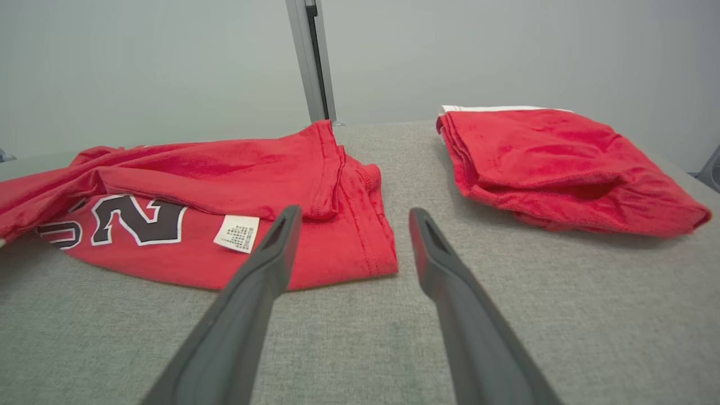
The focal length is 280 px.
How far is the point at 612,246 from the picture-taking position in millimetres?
182

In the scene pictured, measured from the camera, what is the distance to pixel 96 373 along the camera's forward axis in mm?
144

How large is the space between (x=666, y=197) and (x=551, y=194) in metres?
0.067

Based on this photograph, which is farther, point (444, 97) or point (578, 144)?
point (444, 97)

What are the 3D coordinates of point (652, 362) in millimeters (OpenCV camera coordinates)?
(149, 83, 129)

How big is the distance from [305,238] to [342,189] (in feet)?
0.167

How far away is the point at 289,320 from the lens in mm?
158

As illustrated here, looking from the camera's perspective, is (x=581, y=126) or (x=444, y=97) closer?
(x=581, y=126)

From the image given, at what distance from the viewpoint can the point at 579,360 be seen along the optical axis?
13.3 cm

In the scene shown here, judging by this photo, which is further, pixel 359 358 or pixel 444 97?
pixel 444 97

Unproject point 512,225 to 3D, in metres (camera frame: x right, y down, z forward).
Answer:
(0.113, 0.020, 0.202)

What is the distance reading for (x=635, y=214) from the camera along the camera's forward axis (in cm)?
16.7

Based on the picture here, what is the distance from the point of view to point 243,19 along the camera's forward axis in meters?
0.555

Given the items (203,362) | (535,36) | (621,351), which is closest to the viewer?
(203,362)

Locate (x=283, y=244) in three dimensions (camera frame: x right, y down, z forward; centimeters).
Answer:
(-2.3, 1.4, 8.5)

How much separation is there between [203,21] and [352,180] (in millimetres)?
581

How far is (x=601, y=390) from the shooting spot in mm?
123

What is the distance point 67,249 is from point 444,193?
1.013 feet

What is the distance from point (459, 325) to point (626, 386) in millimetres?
132

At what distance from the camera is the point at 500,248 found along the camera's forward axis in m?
0.187

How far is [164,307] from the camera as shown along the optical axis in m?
0.170

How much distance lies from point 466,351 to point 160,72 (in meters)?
0.811

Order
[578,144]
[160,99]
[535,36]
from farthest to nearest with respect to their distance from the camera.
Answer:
[160,99]
[535,36]
[578,144]
